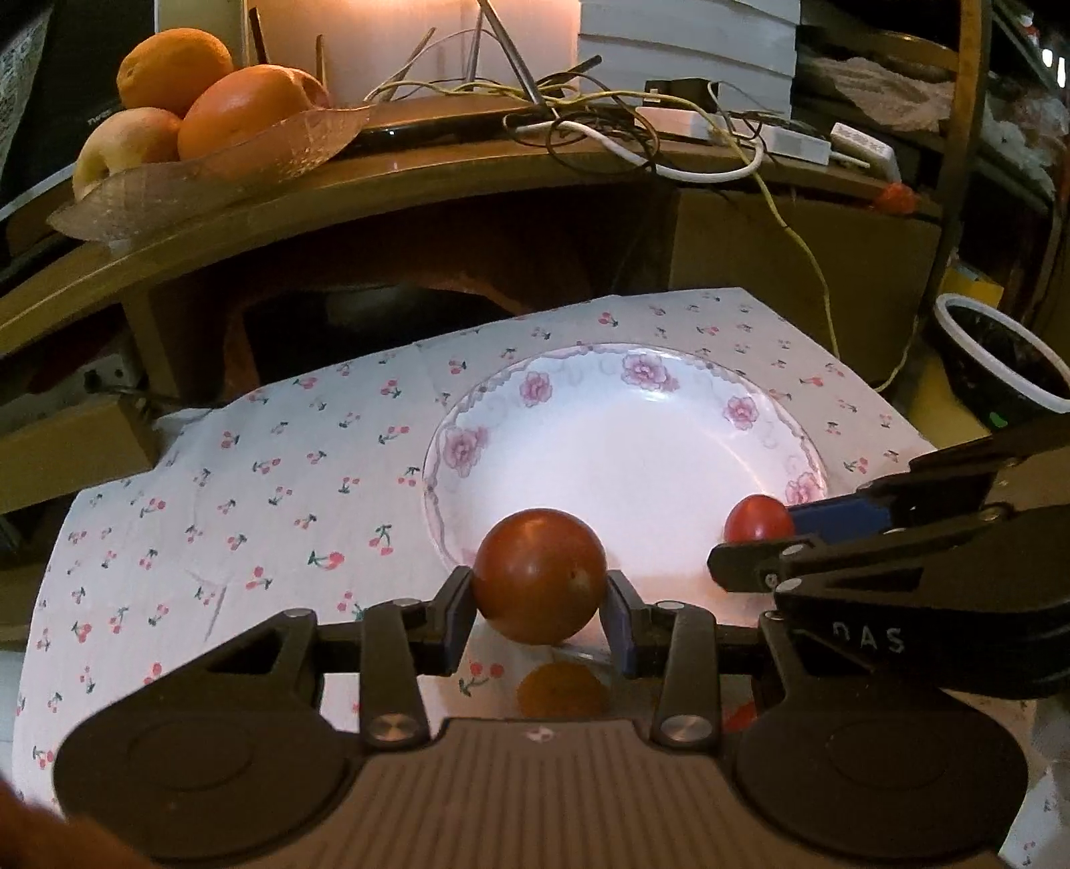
**Question:** What does the large dark red tomato measure across, in metres? Leave out the unit.
**Answer:** 0.037

**Question:** Which is closest to the camera between the white flowered plate and the orange fruit?
**Answer:** orange fruit

**Question:** Where along the depth axis is the large dark red tomato, counting from the camera, in metres? Leave out the unit.
**Answer:** 0.126

